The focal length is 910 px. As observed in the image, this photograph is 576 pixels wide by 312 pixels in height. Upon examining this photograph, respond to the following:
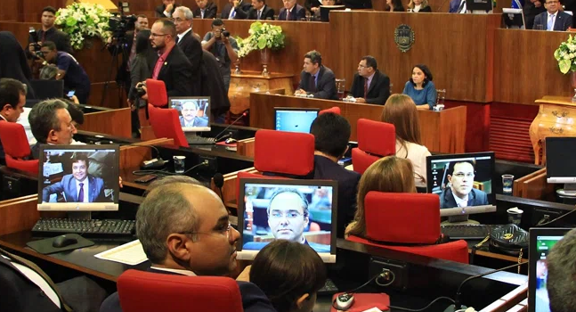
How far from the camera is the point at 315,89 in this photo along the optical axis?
1014 centimetres

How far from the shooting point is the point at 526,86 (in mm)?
9531

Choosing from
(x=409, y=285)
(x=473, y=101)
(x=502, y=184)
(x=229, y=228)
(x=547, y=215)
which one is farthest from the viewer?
(x=473, y=101)

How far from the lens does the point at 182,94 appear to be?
27.9 ft

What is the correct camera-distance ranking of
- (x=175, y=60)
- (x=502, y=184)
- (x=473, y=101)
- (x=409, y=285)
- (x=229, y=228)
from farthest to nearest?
(x=473, y=101), (x=175, y=60), (x=502, y=184), (x=409, y=285), (x=229, y=228)

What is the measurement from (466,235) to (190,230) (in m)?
2.44

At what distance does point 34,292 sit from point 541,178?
3.82 meters

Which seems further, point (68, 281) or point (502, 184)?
point (502, 184)

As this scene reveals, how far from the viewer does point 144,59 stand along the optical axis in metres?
8.89

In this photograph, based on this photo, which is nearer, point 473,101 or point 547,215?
point 547,215

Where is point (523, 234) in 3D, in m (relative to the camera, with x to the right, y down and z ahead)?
(1.25, 0.42, 4.78)

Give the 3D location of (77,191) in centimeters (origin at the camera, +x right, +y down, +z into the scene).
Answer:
(-112, 19, 493)

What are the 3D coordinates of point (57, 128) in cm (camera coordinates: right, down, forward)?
(-135, -16, 538)

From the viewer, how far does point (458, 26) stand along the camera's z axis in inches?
385

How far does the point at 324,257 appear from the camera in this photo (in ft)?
12.9

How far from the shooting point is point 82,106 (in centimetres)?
838

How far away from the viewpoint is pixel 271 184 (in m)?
4.09

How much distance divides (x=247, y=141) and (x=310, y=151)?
67.3 inches

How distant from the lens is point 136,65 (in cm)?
895

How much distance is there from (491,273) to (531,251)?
321mm

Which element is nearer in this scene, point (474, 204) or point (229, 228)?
point (229, 228)

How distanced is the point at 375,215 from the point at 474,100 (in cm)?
614

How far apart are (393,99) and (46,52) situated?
513 centimetres
